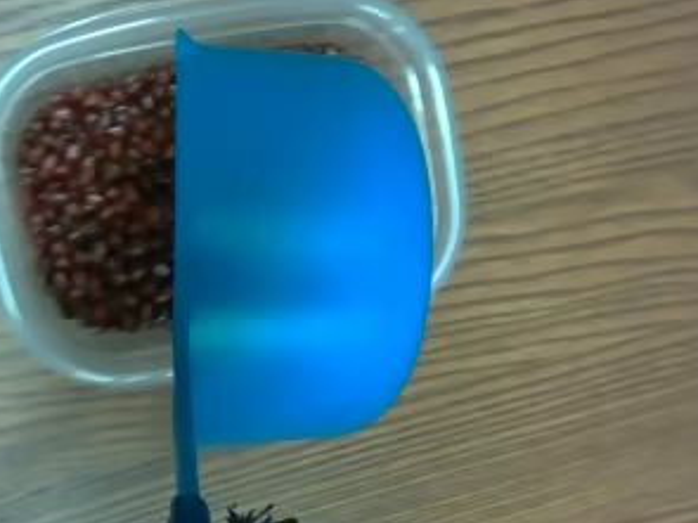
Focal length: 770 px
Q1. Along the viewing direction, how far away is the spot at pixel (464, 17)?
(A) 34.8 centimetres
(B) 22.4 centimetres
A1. A

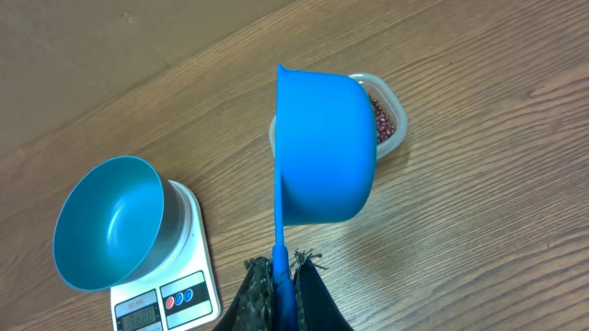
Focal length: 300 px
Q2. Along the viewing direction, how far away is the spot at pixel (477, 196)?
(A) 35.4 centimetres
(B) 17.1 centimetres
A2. A

